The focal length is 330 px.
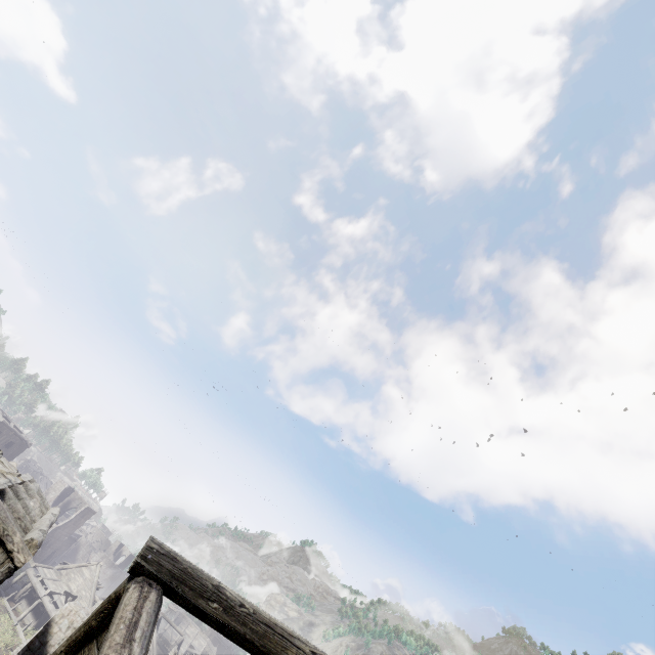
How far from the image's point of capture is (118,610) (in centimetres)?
364

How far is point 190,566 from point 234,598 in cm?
75

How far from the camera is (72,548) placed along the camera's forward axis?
70.2 metres

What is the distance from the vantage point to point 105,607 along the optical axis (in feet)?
13.7

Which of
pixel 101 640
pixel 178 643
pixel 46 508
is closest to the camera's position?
pixel 101 640

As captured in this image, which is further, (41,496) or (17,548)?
(41,496)

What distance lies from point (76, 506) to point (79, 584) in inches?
1070

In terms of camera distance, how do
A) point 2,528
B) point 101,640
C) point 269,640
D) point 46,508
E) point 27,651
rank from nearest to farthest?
point 101,640 → point 269,640 → point 2,528 → point 27,651 → point 46,508

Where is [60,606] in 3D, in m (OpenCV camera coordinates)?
(-25.44, 26.61, 31.25)

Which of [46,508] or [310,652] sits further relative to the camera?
[46,508]

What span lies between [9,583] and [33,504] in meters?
32.7

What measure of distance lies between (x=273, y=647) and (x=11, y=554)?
987cm

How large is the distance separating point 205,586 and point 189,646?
267 ft

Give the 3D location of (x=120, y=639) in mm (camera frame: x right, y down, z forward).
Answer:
(-2060, 3098, 3256)

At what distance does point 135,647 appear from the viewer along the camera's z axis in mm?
3270

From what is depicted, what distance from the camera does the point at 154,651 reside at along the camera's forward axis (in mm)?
39531

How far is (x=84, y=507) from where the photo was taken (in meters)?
52.7

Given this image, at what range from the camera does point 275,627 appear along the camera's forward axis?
453 cm

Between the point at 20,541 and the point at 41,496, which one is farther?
the point at 41,496

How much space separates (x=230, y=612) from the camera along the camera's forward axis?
4332mm

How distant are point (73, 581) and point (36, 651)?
28.7 m

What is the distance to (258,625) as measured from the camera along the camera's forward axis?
14.5 ft

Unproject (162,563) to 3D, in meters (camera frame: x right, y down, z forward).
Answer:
(-2.13, 3.04, 4.23)
